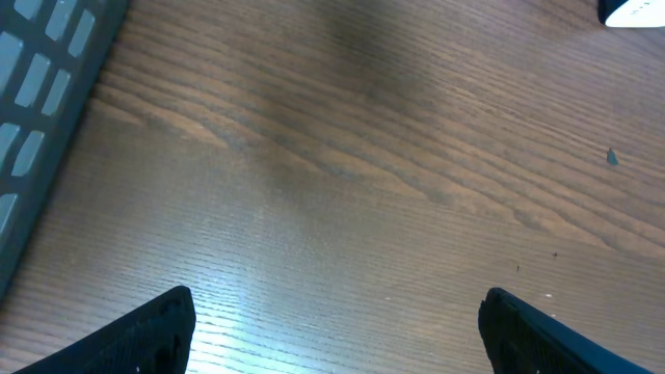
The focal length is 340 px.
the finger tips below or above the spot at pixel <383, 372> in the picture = above
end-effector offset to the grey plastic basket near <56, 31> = left 0.138 m, then up 0.069 m, then forward 0.112 m
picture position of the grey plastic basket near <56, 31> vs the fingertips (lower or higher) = higher
